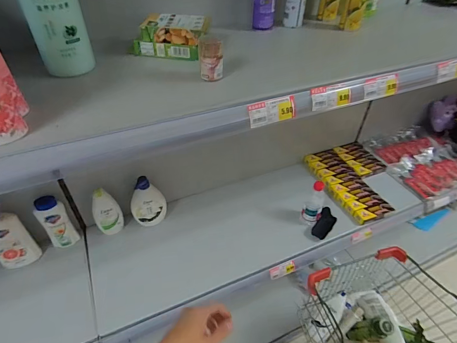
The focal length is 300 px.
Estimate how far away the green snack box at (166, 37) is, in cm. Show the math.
Edges: (139, 27), (206, 33)
Real size ≈ 14.2 cm
Size in pixels = √((206 − 139)² + (33 − 27)²) = 67 px
Depth = focal length × real size ÷ size in pixels = 300 × 14.2 ÷ 67 = 63.6 cm
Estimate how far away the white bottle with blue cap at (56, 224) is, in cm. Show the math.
Edges: (42, 196), (68, 246)
Real size ≈ 17.3 cm
Size in pixels = √((68 − 42)² + (246 − 196)²) = 56 px
Depth = focal length × real size ÷ size in pixels = 300 × 17.3 ÷ 56 = 92.7 cm
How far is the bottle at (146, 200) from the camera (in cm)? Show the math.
Edges: (145, 176), (145, 226)
Real size ≈ 16.5 cm
Size in pixels = 226 − 176 = 50 px
Depth = focal length × real size ÷ size in pixels = 300 × 16.5 ÷ 50 = 99.0 cm
